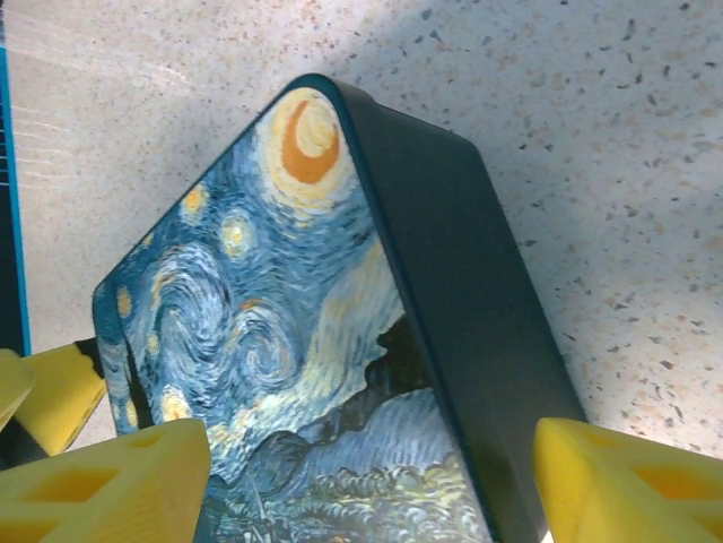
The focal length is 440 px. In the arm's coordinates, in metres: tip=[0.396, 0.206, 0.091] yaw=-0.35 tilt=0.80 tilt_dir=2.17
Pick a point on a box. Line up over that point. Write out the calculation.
Box: pixel (338, 339)
Where the gripper would land: (385, 433)
Offset right in the image: about -0.014 m
Offset up in the image: about 0.020 m
Image right, in the arm's axes = (cos(yaw), sin(yaw)) = (cos(-0.35), sin(-0.35)) = (0.939, -0.343)
Image up, in the arm's axes = (-sin(yaw), cos(yaw)) = (0.343, 0.939)
Move = offset right * image right + offset up * image up = -0.014 * (0.939, -0.343) + 0.020 * (0.343, 0.939) = (-0.006, 0.024) m
New position = tip + move = (0.396, 0.206) + (-0.006, 0.024) = (0.390, 0.230) m
Length of the move = sqrt((-0.006)^2 + 0.024^2) = 0.025 m
Lined up before moving (within 0.02 m)? 0.025 >= 0.02, so no
